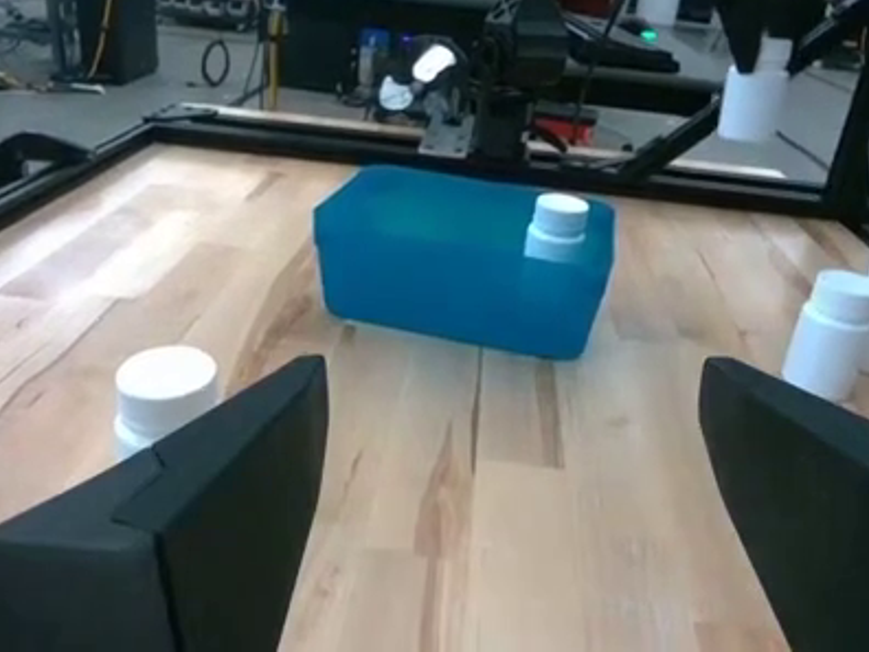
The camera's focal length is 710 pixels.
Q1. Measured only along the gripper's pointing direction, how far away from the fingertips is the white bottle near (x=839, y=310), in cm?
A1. 29.0 cm

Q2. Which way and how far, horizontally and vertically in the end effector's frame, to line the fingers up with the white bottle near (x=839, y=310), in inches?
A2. right 8.6 in, then down 4.5 in

